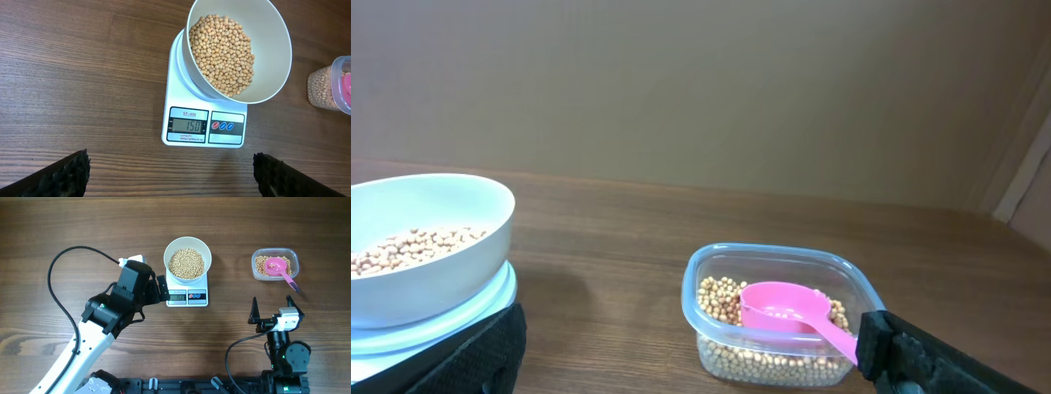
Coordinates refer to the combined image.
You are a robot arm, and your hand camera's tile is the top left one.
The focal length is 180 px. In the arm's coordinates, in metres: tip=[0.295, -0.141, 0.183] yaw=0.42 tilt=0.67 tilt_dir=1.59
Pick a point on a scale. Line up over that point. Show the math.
Scale: pixel (176, 82)
Spot straight below the gripper: (139, 138)
Error right in the image ≈ 0.053 m
Error up in the image ≈ 0.089 m
Image right, in the arm's axes = (cos(yaw), sin(yaw)) = (cos(0.42), sin(0.42)) = (0.913, 0.408)
Image up, in the arm's axes = (-sin(yaw), cos(yaw)) = (-0.408, 0.913)
Move = error right * image right + error up * image up = 0.053 * (0.913, 0.408) + 0.089 * (-0.408, 0.913) = (0.012, 0.103) m
New position = tip + move = (0.295, -0.141) + (0.012, 0.103) = (0.307, -0.038) m
Length of the move = sqrt(0.012^2 + 0.103^2) = 0.104 m
Lined up before the move (within 0.02 m)? 0.104 >= 0.02, so no
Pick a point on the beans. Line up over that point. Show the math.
Beans: pixel (222, 49)
Spot straight below the gripper: (139, 138)
Error right in the image ≈ 0.118 m
Error up in the image ≈ 0.139 m
Image right, in the arm's axes = (cos(yaw), sin(yaw)) = (cos(0.42), sin(0.42)) = (0.913, 0.408)
Image up, in the arm's axes = (-sin(yaw), cos(yaw)) = (-0.408, 0.913)
Move = error right * image right + error up * image up = 0.118 * (0.913, 0.408) + 0.139 * (-0.408, 0.913) = (0.051, 0.175) m
New position = tip + move = (0.295, -0.141) + (0.051, 0.175) = (0.346, 0.034) m
Length of the move = sqrt(0.051^2 + 0.175^2) = 0.182 m
Lined up before the move (within 0.02 m)? 0.182 >= 0.02, so no
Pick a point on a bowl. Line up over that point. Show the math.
Bowl: pixel (274, 49)
Spot straight below the gripper: (139, 138)
Error right in the image ≈ 0.197 m
Error up in the image ≈ 0.141 m
Image right, in the arm's axes = (cos(yaw), sin(yaw)) = (cos(0.42), sin(0.42)) = (0.913, 0.408)
Image up, in the arm's axes = (-sin(yaw), cos(yaw)) = (-0.408, 0.913)
Move = error right * image right + error up * image up = 0.197 * (0.913, 0.408) + 0.141 * (-0.408, 0.913) = (0.122, 0.209) m
New position = tip + move = (0.295, -0.141) + (0.122, 0.209) = (0.417, 0.068) m
Length of the move = sqrt(0.122^2 + 0.209^2) = 0.242 m
Lined up before the move (within 0.02 m)? 0.242 >= 0.02, so no
